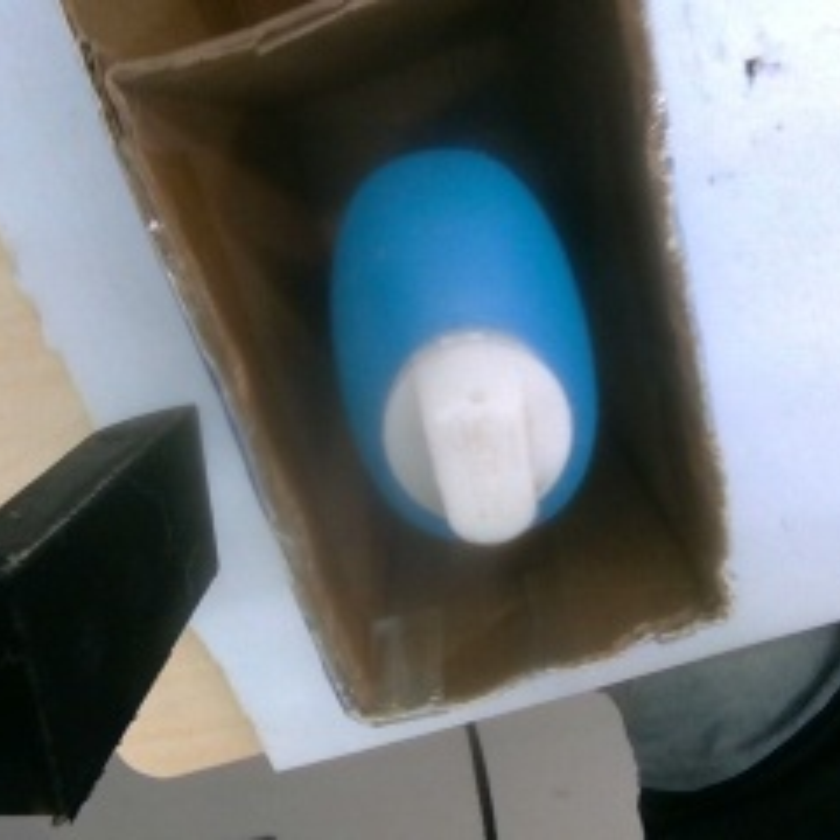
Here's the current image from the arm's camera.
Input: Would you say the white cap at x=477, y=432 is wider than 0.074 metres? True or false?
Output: False.
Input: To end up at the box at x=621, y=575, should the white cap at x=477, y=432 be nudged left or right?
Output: right
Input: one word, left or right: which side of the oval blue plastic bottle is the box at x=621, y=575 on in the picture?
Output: right
